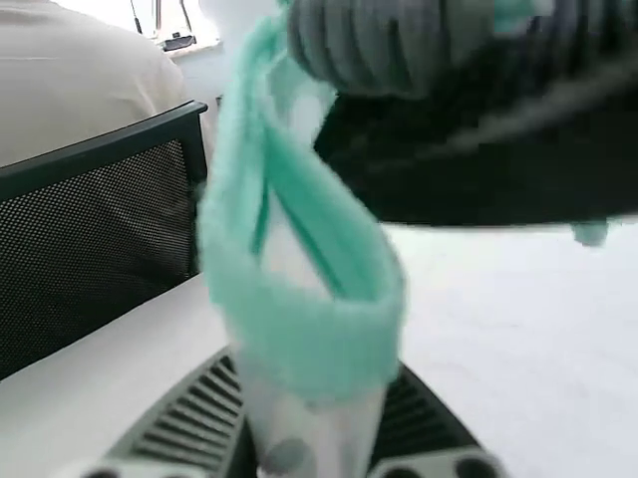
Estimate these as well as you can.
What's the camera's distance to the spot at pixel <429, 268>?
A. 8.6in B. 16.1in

B

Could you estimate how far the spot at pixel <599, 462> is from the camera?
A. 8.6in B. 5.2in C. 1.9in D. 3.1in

A

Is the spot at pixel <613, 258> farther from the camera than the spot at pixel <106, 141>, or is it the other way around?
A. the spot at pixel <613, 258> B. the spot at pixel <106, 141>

B

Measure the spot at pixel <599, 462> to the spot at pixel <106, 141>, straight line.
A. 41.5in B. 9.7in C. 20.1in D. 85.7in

C

